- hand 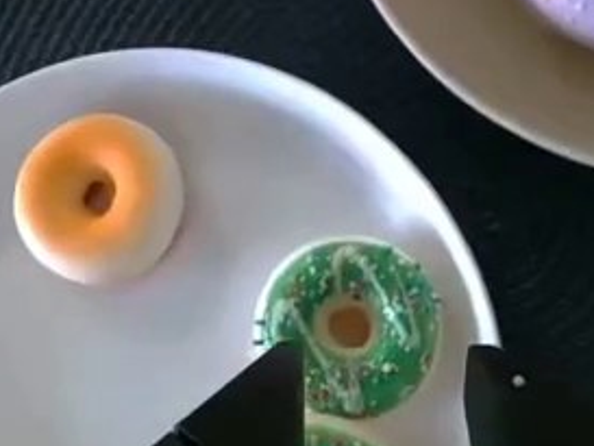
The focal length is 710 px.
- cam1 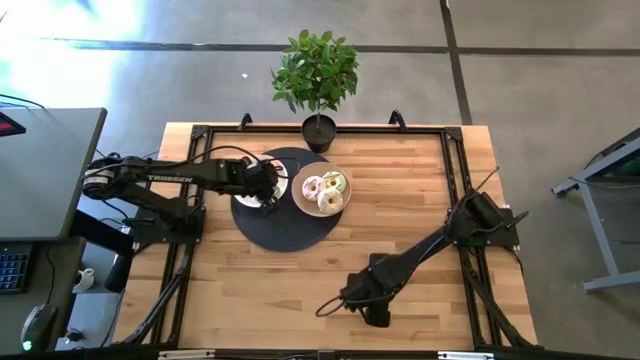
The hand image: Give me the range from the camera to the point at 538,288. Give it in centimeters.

19.6 centimeters

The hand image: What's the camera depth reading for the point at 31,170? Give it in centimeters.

20.8 centimeters

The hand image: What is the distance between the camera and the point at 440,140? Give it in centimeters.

21.0 centimeters

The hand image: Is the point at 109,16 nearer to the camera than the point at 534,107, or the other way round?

the point at 534,107

